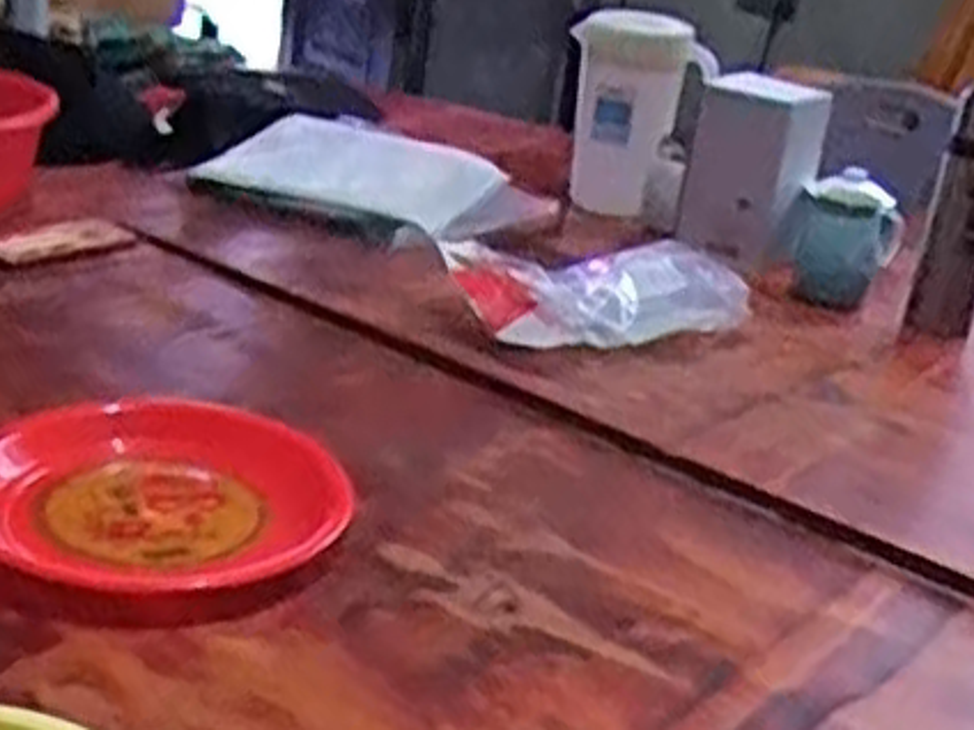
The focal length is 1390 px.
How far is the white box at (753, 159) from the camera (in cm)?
157.4
